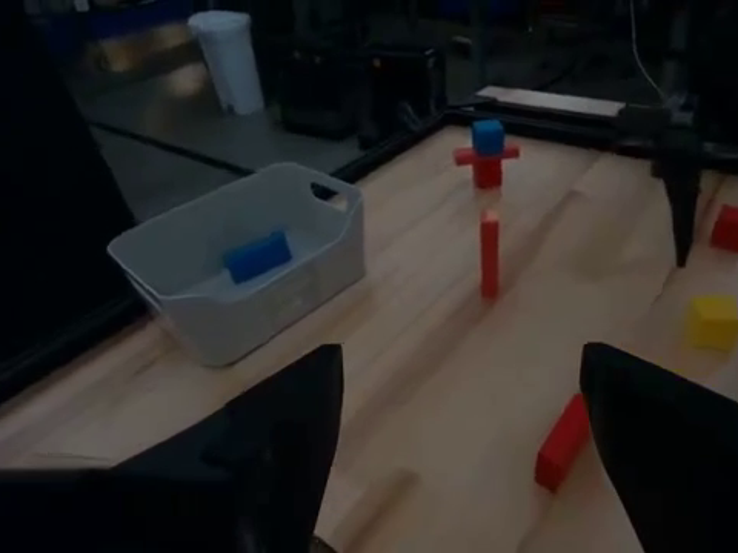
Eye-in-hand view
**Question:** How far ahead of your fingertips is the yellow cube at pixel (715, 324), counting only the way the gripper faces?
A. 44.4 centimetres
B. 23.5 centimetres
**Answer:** B.

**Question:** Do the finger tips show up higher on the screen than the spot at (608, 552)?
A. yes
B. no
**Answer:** A.

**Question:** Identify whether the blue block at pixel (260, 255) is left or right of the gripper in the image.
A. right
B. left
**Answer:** B.

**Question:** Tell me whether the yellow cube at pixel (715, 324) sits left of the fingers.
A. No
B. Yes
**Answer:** A.

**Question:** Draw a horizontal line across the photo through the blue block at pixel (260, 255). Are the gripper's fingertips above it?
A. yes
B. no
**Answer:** B.

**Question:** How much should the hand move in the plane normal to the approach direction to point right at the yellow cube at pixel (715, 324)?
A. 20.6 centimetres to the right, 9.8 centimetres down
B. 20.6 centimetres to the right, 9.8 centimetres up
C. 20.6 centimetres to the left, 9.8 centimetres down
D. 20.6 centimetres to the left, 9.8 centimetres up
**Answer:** A.

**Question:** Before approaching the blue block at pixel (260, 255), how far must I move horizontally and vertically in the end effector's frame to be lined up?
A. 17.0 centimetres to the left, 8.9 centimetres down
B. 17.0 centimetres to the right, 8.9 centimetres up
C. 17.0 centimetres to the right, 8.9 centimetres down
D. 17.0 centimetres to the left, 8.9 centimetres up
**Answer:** A.

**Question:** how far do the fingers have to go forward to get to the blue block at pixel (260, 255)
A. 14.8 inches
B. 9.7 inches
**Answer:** A.

